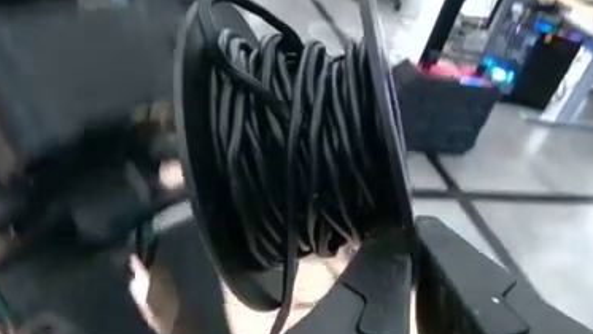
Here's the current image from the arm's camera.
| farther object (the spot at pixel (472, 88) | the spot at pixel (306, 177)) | The spot at pixel (472, 88) |
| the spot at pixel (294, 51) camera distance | 0.12 meters |
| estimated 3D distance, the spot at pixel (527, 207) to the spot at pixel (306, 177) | 2.41 meters |
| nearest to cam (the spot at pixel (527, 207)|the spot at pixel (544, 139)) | The spot at pixel (527, 207) |
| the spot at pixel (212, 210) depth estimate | 0.12 meters |
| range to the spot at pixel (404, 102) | 2.18 meters |
